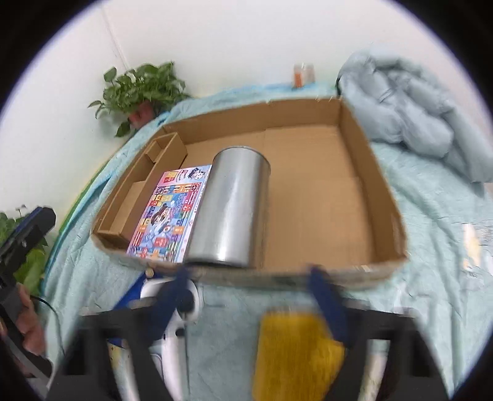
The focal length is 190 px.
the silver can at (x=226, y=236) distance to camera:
17.4 centimetres
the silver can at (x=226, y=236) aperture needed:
7.4 centimetres
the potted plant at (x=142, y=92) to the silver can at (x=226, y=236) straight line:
78.1 centimetres
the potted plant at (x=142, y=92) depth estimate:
57.6 centimetres
